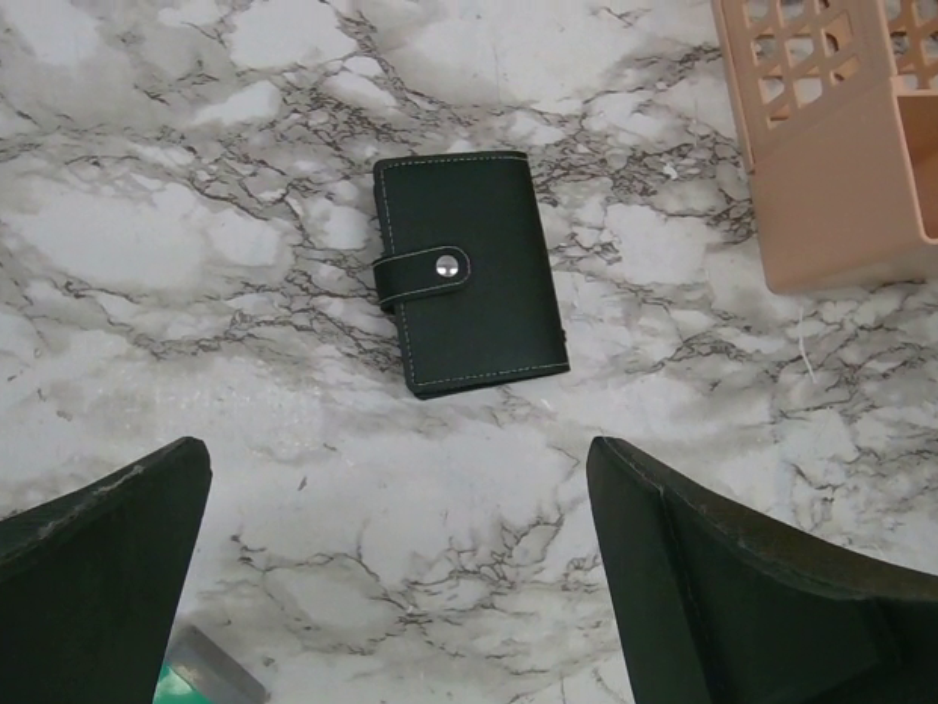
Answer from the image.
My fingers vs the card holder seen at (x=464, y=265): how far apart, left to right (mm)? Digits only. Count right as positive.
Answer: +22
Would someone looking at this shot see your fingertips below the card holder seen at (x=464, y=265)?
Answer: yes
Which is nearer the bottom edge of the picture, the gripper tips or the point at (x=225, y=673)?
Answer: the point at (x=225, y=673)
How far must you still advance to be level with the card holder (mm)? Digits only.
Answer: 136
